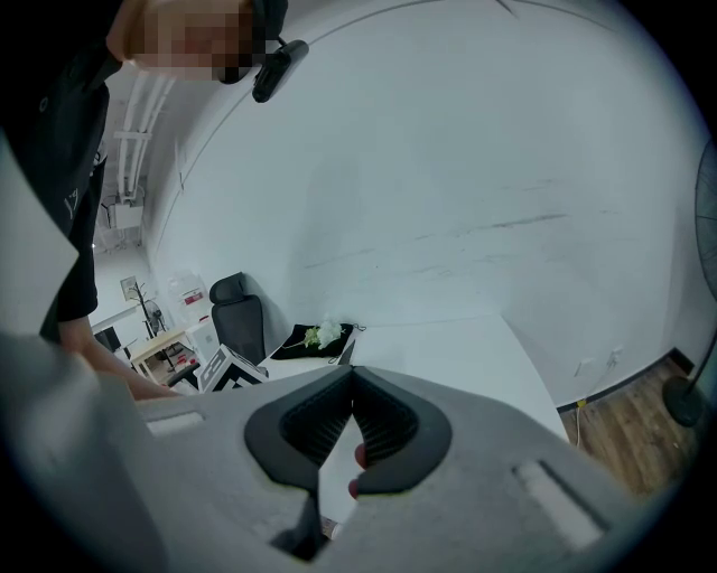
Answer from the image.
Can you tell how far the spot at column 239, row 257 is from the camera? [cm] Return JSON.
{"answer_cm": 90.9}
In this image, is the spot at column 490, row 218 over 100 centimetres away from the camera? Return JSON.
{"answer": false}
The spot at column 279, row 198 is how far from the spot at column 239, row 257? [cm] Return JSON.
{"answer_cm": 48.3}
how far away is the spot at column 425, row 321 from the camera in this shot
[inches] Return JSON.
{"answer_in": 24.0}
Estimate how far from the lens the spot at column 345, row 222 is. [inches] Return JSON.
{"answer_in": 23.9}
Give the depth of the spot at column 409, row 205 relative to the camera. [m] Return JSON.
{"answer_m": 0.511}
